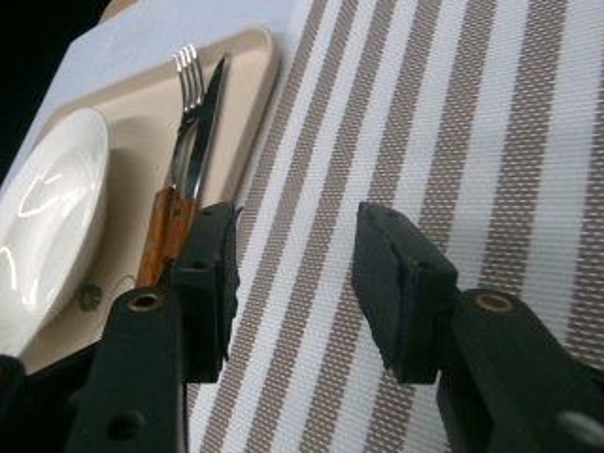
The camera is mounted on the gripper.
What's farther from the viewpoint: point (302, 102) or the fork at (185, 104)? Use a full sentence.
Comparing the fork at (185, 104) and point (302, 102), the more distant object is the fork at (185, 104).
camera to point (484, 297) distance pls
Measure in m. Round it. Use a full sentence.
The distance from the camera to point (484, 297) comes out to 0.07 meters.
What's the range from the camera to point (267, 433), in m? Round it. Tell me briefly.
Point (267, 433) lies at roughly 0.15 meters from the camera.
What's the z-distance of point (251, 33) from the camera, in m? Round it. Tell me briefly.
Point (251, 33) is at a depth of 0.24 meters.
Is the camera closer to point (67, 399) than to point (72, 270)? True or false?
True.
How far away does point (336, 318) sit from the point where this was shot, in m? Round it. Tell me briefly.
Point (336, 318) lies at roughly 0.15 meters from the camera.
